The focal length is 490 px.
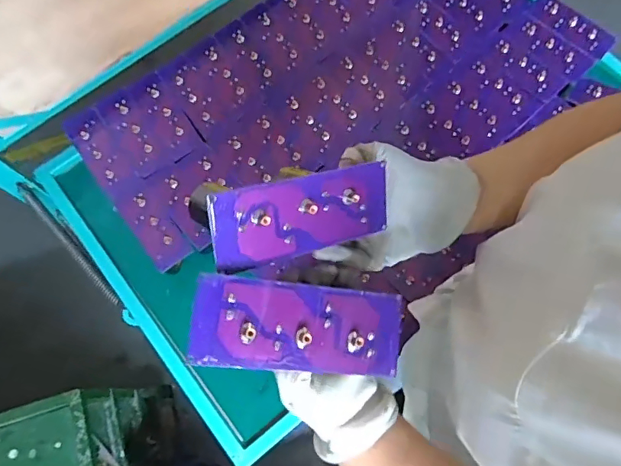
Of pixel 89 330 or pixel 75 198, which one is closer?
pixel 75 198

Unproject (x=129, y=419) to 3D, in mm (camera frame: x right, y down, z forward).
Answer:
(-376, 386, 1001)

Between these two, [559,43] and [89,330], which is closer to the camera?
[559,43]

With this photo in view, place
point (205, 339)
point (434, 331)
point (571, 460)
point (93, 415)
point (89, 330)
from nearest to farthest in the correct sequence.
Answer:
point (571, 460) < point (205, 339) < point (434, 331) < point (93, 415) < point (89, 330)

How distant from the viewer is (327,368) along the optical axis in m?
0.307

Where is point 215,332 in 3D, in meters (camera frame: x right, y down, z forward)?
(-0.057, 0.059, 0.287)

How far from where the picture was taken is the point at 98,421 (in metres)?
0.904

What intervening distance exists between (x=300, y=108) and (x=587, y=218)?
54.9 centimetres

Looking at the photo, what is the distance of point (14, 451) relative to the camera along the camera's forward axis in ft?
2.544

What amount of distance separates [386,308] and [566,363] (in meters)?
0.123

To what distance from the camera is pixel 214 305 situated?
0.290 meters

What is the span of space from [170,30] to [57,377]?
110.3 centimetres

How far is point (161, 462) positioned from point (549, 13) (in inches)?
44.63

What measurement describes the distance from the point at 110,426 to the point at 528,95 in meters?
0.914

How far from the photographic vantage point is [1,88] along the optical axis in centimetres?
55.8

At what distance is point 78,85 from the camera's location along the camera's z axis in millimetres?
654

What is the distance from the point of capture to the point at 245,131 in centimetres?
73.1

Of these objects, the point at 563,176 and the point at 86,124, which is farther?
the point at 86,124

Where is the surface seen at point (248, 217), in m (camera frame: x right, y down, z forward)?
(-0.039, -0.010, 0.307)

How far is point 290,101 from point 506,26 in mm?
374

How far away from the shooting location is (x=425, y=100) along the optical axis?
0.743m

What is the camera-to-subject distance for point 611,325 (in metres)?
0.217

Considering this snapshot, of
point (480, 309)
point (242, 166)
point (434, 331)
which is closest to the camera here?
point (480, 309)
